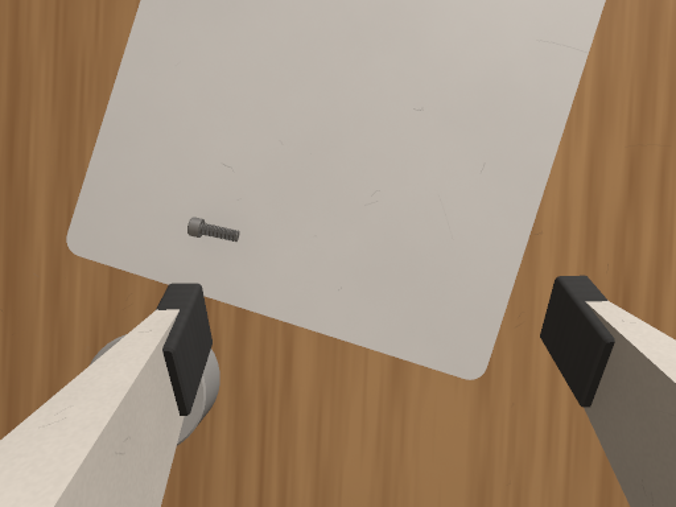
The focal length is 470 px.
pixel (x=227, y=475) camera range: 23 cm.
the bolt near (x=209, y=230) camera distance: 22 cm.
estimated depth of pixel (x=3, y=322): 23 cm.
